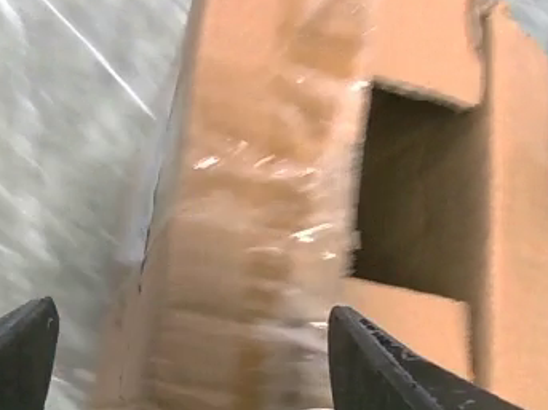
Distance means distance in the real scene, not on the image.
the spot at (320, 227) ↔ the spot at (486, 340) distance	2.5 inches
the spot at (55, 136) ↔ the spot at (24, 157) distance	0.9 inches
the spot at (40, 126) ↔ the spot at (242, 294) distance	10.4 inches
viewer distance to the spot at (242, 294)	6.3 inches
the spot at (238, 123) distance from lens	6.8 inches
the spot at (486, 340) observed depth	7.4 inches
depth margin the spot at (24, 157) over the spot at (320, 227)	7.7 inches
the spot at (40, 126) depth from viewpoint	14.8 inches
